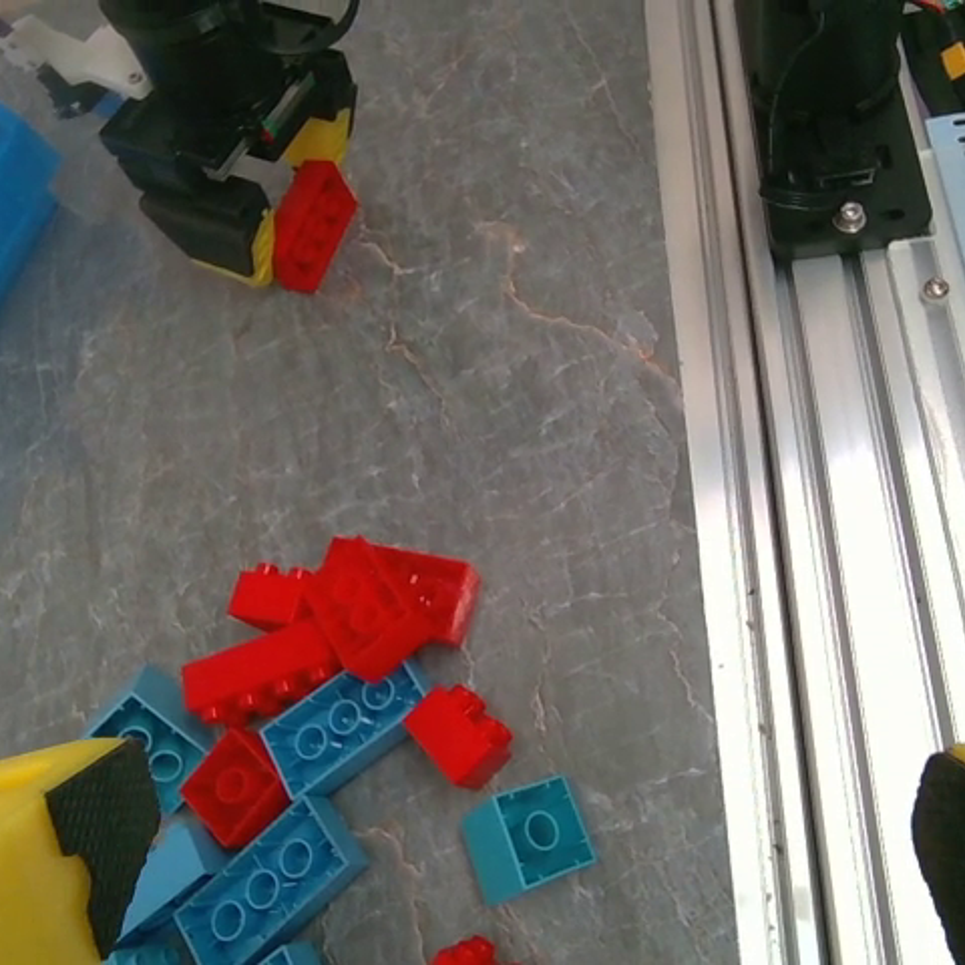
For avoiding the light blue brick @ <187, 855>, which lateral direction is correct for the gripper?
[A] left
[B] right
B
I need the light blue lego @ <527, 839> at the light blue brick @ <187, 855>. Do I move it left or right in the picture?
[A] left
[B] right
A
